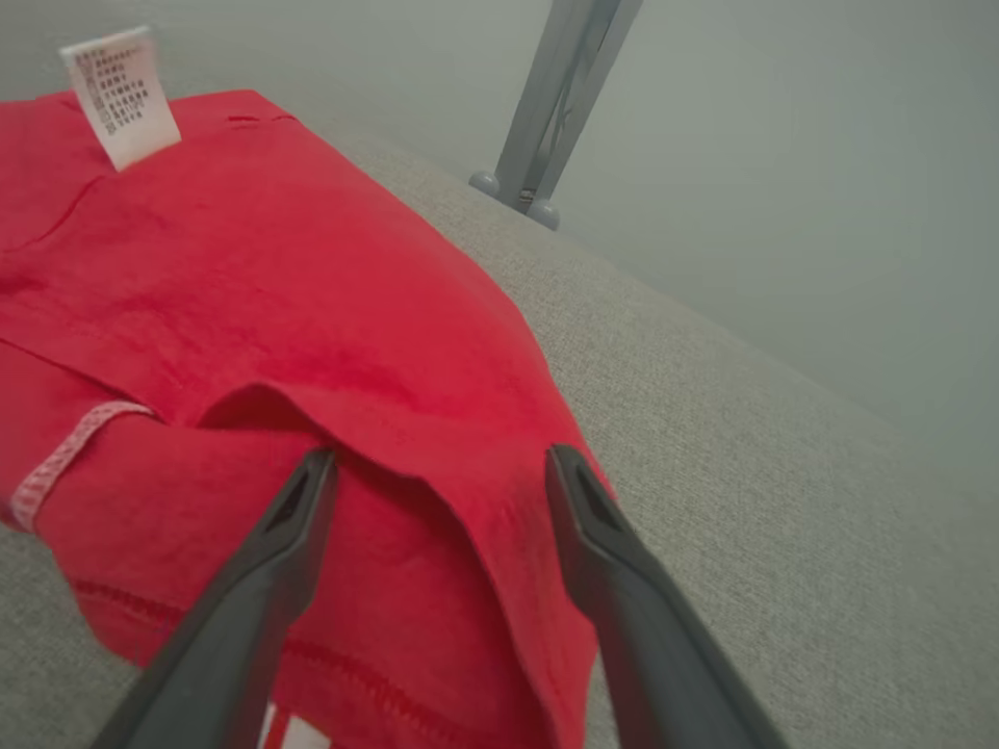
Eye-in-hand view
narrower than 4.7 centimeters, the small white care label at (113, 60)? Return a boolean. true
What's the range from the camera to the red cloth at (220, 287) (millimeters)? 140
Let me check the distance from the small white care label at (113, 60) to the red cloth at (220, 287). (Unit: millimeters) 67
